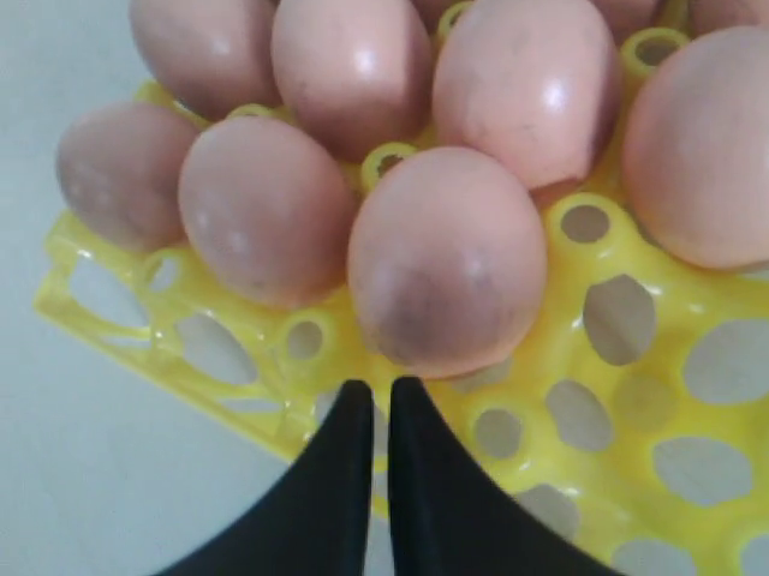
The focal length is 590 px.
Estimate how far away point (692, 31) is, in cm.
14.5
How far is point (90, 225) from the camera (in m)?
0.17
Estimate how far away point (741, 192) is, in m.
0.11
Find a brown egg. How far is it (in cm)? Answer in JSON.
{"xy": [121, 155], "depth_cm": 16.2}
